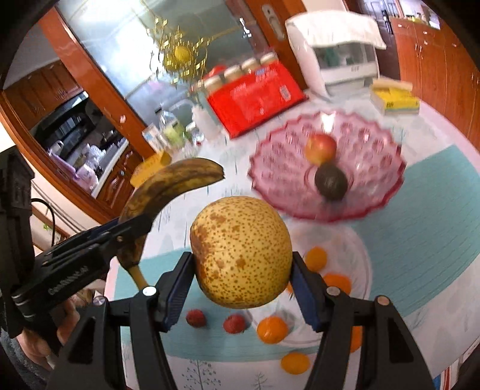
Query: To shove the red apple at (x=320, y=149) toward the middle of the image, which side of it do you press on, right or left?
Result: right
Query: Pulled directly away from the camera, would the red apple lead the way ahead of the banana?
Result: yes
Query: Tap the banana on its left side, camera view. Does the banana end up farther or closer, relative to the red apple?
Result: closer
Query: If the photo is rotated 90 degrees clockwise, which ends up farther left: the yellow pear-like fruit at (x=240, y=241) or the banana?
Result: the yellow pear-like fruit
